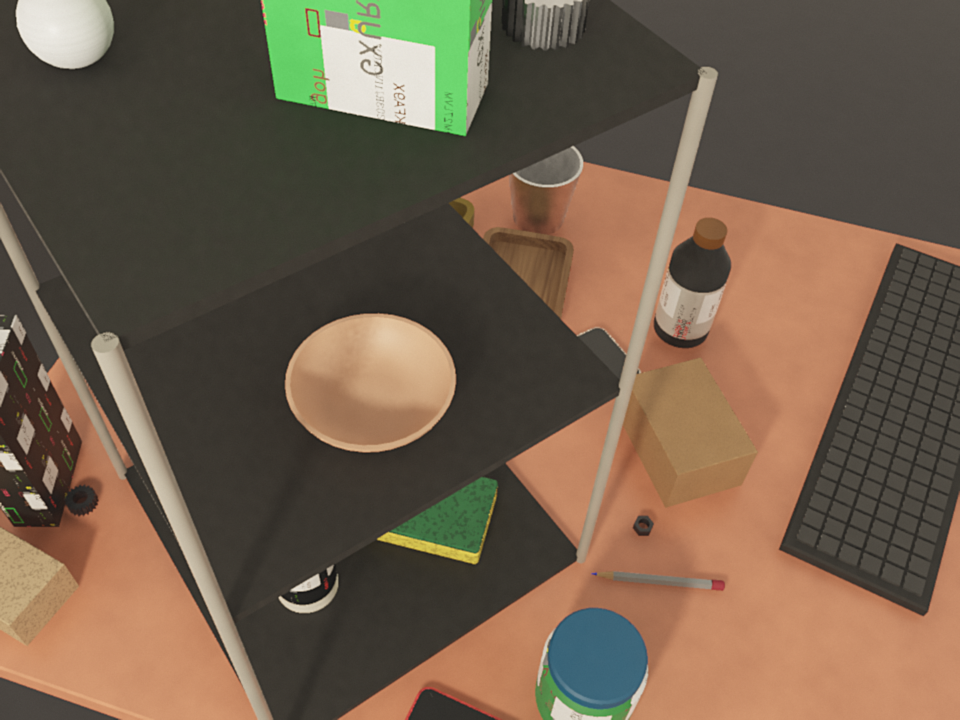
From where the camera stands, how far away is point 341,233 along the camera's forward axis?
1.266ft

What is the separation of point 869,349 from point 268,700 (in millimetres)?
674

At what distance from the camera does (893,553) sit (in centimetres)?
85.6

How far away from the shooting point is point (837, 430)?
0.936 metres

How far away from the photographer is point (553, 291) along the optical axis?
1.052 m

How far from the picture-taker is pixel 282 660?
0.787 m

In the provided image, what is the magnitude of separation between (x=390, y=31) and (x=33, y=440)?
566 mm

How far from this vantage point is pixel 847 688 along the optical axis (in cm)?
79.8

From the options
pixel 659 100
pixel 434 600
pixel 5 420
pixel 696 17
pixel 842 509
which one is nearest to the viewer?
pixel 659 100

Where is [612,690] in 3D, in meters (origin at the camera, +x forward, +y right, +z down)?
(0.695, 0.095, 0.236)

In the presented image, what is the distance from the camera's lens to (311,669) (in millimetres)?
783

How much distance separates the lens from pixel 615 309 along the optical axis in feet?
3.422

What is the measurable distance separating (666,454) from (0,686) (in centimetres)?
136.7

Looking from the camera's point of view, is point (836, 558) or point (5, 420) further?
point (836, 558)

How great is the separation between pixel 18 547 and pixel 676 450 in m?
0.564

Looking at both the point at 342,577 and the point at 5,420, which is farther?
the point at 342,577

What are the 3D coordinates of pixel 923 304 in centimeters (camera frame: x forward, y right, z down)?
(104.3, 47.7, -6.0)
